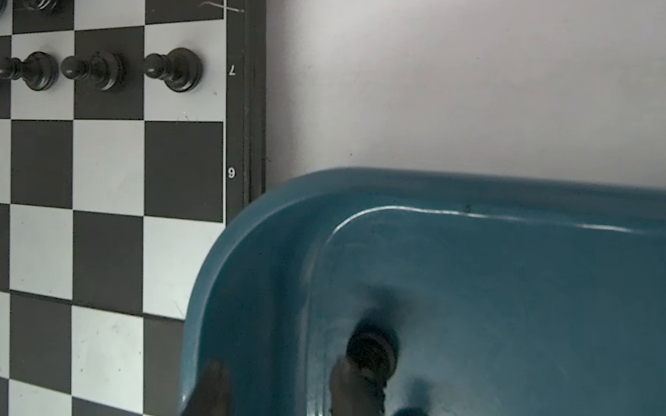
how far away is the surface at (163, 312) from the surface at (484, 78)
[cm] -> 14.5 cm.
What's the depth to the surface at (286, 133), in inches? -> 7.5 in.
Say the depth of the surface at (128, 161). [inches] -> 7.4 in.
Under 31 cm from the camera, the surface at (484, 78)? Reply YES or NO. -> YES.
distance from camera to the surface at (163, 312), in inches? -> 7.6 in.
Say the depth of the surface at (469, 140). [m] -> 0.175 m.
